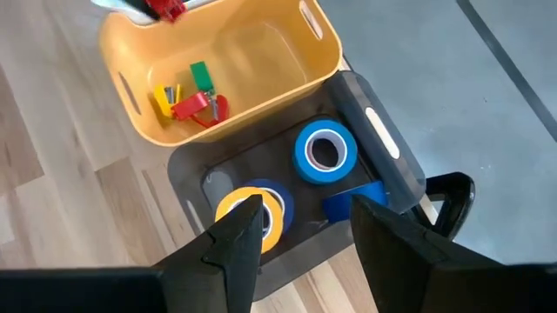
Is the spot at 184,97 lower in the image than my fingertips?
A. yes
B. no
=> B.
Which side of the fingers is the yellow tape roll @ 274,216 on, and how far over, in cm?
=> Left by 1.9 centimetres
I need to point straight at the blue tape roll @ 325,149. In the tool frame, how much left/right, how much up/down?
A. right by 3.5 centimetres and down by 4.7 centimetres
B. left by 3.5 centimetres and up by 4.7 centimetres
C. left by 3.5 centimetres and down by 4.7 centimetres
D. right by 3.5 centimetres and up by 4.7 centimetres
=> A.
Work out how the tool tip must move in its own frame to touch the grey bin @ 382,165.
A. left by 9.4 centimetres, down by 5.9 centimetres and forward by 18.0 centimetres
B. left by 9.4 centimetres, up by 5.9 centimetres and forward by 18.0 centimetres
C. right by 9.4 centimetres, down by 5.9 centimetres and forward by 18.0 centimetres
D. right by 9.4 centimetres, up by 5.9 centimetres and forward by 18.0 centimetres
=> C.
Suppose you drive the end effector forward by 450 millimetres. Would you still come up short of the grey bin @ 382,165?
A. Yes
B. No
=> B.
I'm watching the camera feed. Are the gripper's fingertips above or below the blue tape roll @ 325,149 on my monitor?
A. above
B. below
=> B.
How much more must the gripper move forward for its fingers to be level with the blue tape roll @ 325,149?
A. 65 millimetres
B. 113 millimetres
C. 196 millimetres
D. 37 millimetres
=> C.
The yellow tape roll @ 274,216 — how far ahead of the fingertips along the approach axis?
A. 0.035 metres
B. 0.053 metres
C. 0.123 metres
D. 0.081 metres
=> C.
